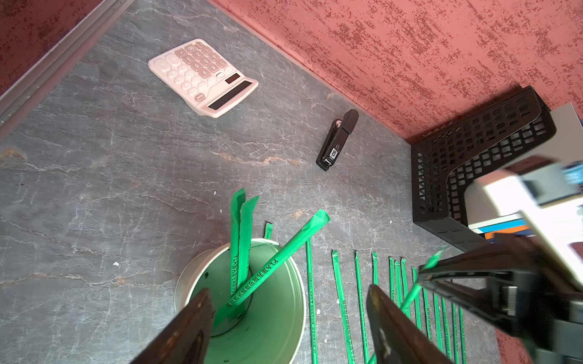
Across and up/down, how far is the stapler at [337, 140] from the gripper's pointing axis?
Shift 10.6 cm right and 4.0 cm down.
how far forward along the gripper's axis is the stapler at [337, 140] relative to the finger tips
About 37.2 cm along the axis.
